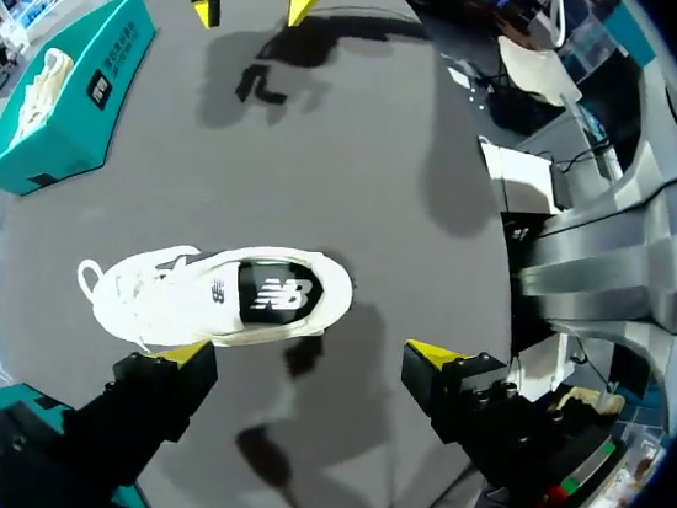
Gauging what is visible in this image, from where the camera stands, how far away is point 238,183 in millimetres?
292

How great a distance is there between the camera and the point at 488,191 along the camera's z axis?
1.166ft

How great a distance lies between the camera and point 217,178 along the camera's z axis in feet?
0.946

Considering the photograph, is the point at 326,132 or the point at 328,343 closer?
the point at 328,343

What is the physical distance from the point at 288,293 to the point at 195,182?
18.6 cm

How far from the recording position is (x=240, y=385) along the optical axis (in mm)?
260

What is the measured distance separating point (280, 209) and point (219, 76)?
255 mm

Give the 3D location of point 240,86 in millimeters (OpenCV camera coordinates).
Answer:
(-142, -251, 312)

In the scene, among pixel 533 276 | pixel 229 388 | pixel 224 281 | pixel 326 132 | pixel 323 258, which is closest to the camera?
pixel 224 281

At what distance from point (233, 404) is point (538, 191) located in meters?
0.981

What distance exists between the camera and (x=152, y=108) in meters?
0.283

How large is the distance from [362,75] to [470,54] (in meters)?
2.098

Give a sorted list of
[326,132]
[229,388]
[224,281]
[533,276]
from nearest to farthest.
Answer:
1. [224,281]
2. [229,388]
3. [326,132]
4. [533,276]

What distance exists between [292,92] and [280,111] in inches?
1.60

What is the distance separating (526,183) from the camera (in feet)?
2.161

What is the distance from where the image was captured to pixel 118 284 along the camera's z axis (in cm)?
19.3

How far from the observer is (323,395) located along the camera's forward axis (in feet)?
0.902

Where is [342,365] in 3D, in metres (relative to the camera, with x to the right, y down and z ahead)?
(0.006, 0.130, 0.284)

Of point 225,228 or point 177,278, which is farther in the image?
point 225,228

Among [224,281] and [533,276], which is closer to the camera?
[224,281]

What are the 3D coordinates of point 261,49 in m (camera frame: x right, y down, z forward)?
(-0.124, -0.349, 0.328)

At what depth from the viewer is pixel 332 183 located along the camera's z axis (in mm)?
312

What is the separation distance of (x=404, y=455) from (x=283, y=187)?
39.9cm
